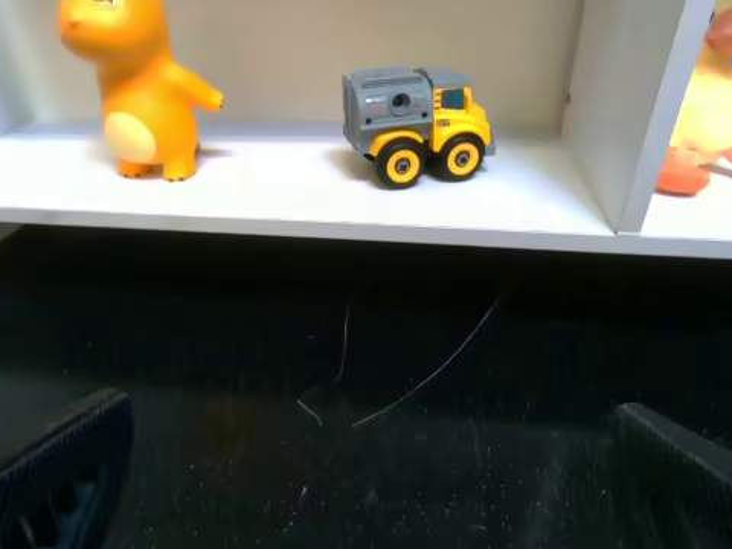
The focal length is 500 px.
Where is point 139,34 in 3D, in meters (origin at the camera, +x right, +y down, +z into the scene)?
(-0.141, -0.150, 0.300)

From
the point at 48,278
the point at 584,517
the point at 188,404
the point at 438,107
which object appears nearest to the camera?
the point at 584,517

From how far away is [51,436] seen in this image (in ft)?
0.24

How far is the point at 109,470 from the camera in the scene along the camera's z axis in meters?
0.09

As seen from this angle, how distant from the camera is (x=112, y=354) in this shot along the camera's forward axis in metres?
0.34

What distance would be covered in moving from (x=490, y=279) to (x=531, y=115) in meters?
0.15

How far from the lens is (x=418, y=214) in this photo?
30.7 cm

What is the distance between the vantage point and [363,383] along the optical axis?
31.1cm

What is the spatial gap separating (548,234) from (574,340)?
0.10 meters

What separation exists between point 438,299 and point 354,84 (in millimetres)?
169

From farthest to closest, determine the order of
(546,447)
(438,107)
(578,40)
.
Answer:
(578,40), (438,107), (546,447)

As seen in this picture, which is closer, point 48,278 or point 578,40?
point 578,40

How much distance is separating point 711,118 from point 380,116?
0.21 meters

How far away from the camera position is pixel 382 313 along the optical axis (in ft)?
1.21

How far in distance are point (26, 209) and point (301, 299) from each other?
203 millimetres

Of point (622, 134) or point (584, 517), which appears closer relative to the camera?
point (584, 517)

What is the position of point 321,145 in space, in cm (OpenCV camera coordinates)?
(-3.8, -10.8, 41.3)

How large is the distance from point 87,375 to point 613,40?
0.40 m

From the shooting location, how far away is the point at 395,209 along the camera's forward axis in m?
0.31

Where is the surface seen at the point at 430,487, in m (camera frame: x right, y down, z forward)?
(0.033, 0.108, 0.252)

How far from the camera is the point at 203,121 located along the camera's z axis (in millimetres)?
478

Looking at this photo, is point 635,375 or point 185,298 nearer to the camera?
point 635,375

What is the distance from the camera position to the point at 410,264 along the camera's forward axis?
426mm
